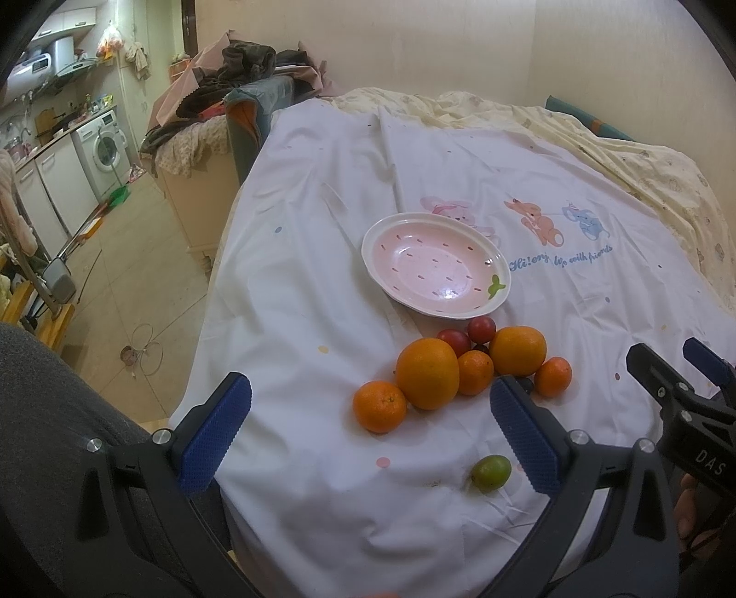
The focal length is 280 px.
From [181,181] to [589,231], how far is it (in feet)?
3.579

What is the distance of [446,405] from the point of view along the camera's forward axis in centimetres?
24.0

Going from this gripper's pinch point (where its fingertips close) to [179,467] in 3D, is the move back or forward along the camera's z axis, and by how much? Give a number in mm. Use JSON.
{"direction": "back", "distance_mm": 77}

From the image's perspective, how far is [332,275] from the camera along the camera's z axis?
32.7 cm

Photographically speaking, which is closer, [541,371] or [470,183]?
[541,371]

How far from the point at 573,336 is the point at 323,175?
1.611 ft

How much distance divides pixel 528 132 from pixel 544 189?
22.94 inches

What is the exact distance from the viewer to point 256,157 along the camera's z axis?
19.41 inches

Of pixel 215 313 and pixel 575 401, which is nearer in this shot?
pixel 575 401

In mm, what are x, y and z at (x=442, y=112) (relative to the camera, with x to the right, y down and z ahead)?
(295, -739, 946)

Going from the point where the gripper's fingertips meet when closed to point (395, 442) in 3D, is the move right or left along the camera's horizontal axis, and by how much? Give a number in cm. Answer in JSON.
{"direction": "right", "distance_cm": 2.1}

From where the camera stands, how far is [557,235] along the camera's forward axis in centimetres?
43.5

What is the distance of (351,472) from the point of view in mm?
179

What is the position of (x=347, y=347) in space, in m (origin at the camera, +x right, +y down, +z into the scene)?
(-0.021, 0.050, 0.270)

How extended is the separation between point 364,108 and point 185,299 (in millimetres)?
943

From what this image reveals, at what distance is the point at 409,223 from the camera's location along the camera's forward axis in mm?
408

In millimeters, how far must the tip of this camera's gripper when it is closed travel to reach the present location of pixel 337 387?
119

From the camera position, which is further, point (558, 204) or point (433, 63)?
point (433, 63)

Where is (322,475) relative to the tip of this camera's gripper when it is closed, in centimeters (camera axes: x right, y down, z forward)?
(-3.4, 9.5, 4.3)

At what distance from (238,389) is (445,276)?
12.53 inches

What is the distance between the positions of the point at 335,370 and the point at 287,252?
15.6 cm

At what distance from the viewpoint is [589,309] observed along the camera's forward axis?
32.9 centimetres

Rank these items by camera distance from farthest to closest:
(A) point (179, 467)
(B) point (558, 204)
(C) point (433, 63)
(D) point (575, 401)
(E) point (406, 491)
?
(C) point (433, 63) > (B) point (558, 204) > (D) point (575, 401) > (E) point (406, 491) > (A) point (179, 467)

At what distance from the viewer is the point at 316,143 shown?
575 millimetres

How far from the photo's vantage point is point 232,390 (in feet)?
0.298

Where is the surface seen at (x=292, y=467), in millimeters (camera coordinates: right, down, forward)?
(-57, 126, 175)

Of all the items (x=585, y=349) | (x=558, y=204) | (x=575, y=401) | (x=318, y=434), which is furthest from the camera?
(x=558, y=204)
